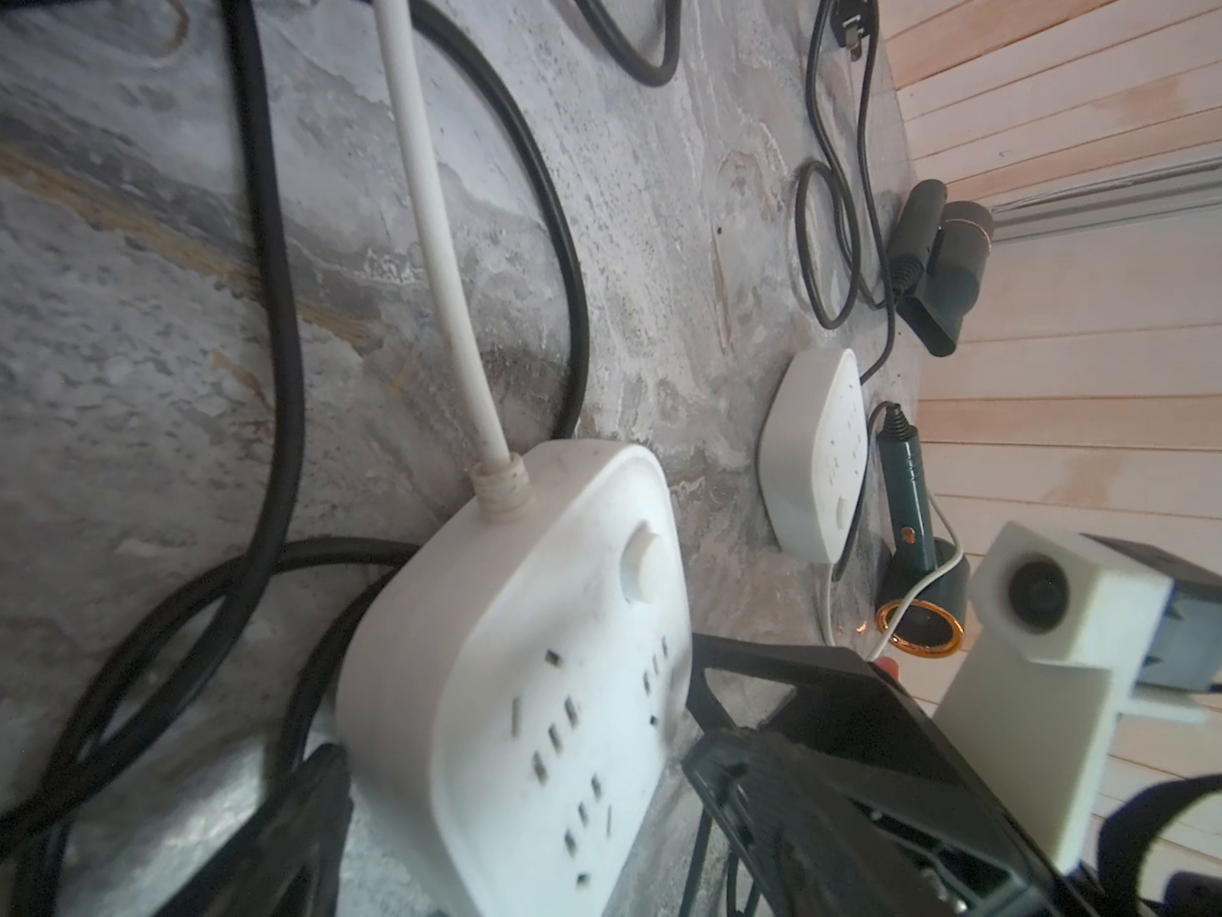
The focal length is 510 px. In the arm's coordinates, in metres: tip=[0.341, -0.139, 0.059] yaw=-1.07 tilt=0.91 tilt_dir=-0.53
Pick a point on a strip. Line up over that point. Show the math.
Strip: at (521, 698)
Going straight down, the gripper lands at: (539, 753)
Error right in the image ≈ -0.006 m
Error up in the image ≈ 0.012 m
Image right, in the arm's axes = (cos(yaw), sin(yaw)) = (cos(-1.07), sin(-1.07)) = (0.480, -0.877)
Image up, in the arm's axes = (-sin(yaw), cos(yaw)) = (0.877, 0.480)
Move = error right × image right + error up × image up = -0.006 × (0.480, -0.877) + 0.012 × (0.877, 0.480) = (0.008, 0.011) m
Goal = tip + move = (0.341, -0.139) + (0.008, 0.011) = (0.349, -0.128) m
Length of the move = √(0.008² + 0.011²) = 0.014 m
Lined up before moving (within 0.02 m)? 0.014 < 0.02, so yes
